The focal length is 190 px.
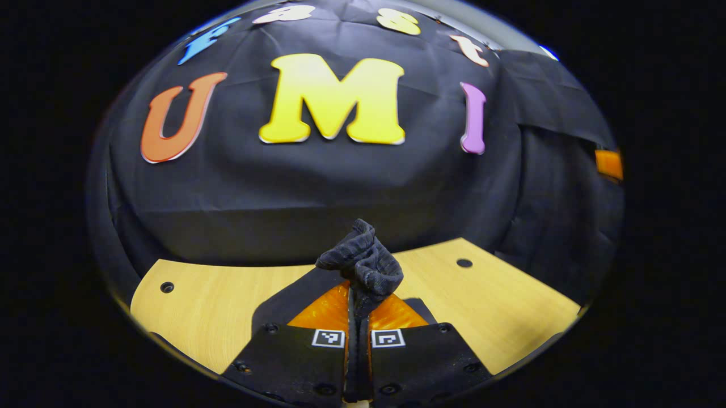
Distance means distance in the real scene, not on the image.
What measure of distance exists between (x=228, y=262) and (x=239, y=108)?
1.451 ft

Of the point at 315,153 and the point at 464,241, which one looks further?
the point at 464,241

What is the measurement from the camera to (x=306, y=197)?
1.253ft

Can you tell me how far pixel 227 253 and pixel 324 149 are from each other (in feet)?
1.266

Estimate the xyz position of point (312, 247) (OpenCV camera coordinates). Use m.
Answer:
(-0.121, 0.115, 0.435)

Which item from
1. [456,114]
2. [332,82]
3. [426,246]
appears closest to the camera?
[332,82]

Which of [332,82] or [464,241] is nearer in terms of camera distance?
[332,82]

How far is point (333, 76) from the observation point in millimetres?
310

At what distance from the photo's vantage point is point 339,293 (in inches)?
4.29

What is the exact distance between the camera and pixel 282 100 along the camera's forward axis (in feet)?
0.978

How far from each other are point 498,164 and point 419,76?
482 millimetres

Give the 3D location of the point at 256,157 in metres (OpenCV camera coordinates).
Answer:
(-0.218, -0.120, 0.319)

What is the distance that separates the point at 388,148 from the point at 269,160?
10.70 inches

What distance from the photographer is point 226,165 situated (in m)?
0.303

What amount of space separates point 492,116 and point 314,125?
2.055ft

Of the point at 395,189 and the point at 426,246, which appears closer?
the point at 395,189

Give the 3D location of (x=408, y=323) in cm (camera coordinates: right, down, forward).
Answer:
(2.5, 6.8, 7.3)

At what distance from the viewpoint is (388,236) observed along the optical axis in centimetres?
49.6

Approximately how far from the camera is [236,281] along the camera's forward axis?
0.318 meters

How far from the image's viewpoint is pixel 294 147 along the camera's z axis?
13.40 inches

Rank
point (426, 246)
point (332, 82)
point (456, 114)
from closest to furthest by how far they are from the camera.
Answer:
point (332, 82)
point (456, 114)
point (426, 246)

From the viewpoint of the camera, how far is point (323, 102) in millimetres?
327

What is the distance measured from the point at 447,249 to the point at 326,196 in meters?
0.429
